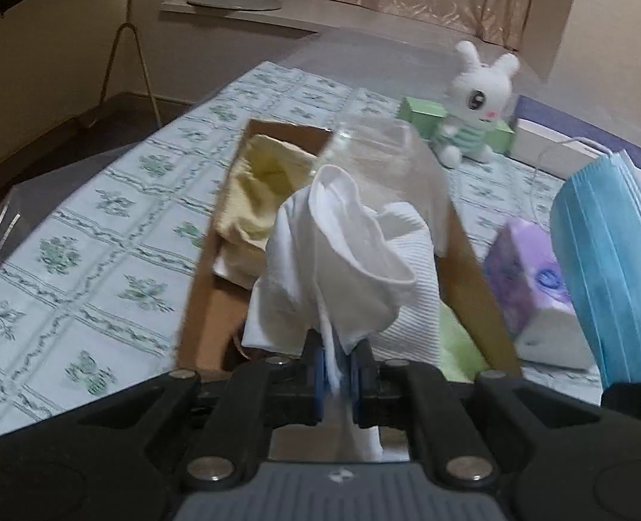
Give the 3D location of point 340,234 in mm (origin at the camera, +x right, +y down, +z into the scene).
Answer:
(6, -8, 136)

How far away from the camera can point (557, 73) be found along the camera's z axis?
126.2cm

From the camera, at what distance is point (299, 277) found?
138 millimetres

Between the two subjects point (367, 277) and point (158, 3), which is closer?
point (367, 277)

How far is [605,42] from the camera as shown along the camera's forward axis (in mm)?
1139

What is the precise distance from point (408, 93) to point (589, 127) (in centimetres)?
39.7

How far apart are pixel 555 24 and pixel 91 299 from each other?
165.5 cm

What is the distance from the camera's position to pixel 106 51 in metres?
1.361

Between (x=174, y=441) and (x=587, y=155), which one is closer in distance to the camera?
(x=174, y=441)

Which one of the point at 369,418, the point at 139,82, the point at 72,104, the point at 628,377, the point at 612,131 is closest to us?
the point at 369,418

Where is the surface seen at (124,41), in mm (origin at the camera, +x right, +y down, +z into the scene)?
(-742, -801, 1390)

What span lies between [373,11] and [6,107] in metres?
1.626

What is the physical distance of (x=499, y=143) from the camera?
68.4cm

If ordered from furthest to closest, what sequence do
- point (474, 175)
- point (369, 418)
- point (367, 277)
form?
point (474, 175), point (367, 277), point (369, 418)

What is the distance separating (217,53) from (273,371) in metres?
1.681

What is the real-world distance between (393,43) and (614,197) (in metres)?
1.174

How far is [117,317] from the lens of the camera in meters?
0.313

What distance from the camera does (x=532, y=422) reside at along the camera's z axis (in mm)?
70

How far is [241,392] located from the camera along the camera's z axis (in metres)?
0.087

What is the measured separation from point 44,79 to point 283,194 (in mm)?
1303

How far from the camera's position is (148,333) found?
308 mm

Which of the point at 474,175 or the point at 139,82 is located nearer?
the point at 474,175

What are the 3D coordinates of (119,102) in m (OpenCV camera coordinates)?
(-0.843, -0.644, 1.621)
